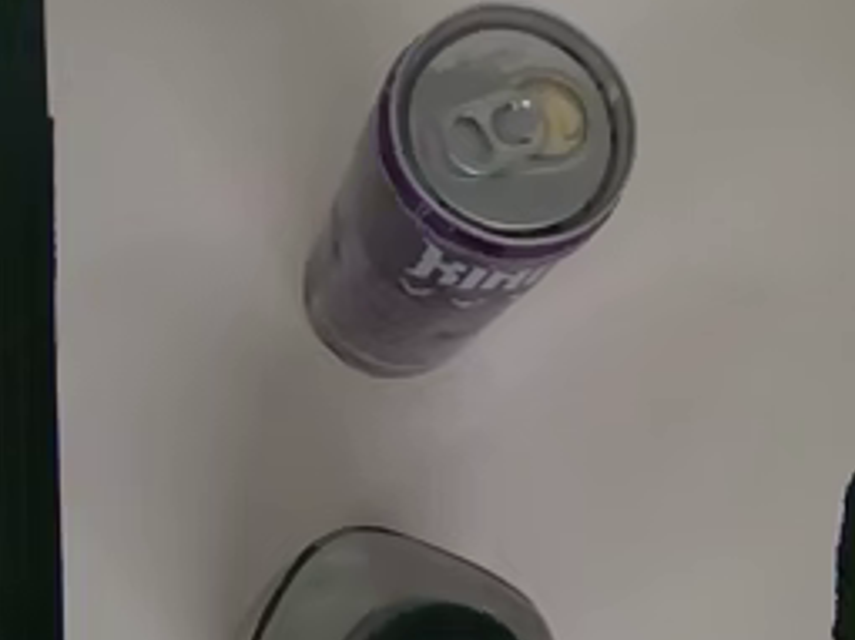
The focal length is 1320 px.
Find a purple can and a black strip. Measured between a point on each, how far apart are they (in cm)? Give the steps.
Purple can: pixel (494, 159), depth ≈ 27.9 cm
Black strip: pixel (18, 92), depth ≈ 40.6 cm
Offset in the image plane ≈ 15.3 cm
Depth offset = 40.6 - 27.9 = 12.7 cm
Total distance = √(offset in the image plane² + depth offset²) = √(15.3² + 12.7²) = 19.9 cm
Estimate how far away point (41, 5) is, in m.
0.412
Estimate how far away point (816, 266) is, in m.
0.464
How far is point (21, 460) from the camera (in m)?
0.390
